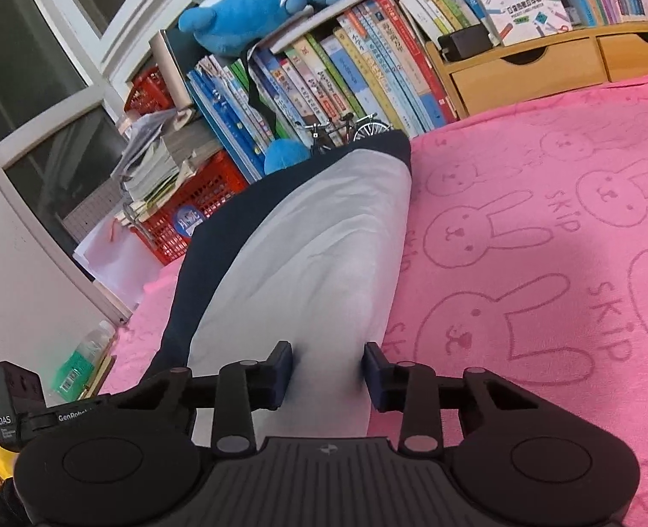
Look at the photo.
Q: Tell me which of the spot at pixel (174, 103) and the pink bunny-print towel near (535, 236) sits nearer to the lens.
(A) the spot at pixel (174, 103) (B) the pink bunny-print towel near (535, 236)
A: (B)
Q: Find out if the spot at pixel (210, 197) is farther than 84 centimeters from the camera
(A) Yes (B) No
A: (B)
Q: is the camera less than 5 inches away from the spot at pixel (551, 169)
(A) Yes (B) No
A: (B)
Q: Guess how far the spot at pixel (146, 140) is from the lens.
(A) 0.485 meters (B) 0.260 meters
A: (A)
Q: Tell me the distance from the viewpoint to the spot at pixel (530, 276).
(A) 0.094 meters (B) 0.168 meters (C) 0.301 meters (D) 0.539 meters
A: (B)
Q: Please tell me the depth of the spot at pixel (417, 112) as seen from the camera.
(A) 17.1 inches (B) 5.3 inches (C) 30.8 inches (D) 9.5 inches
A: (A)
